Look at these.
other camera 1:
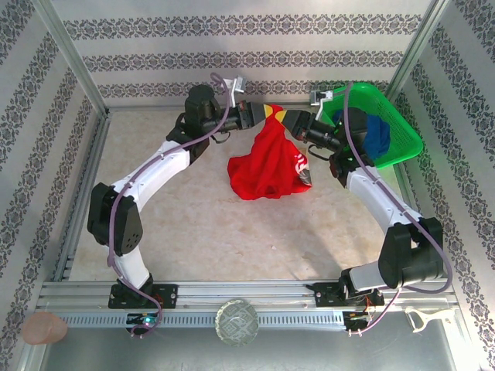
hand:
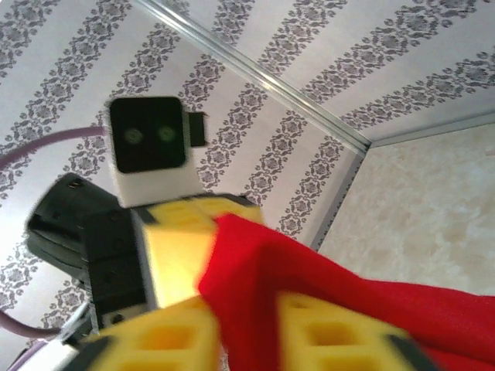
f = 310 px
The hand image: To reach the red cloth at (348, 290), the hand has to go right.
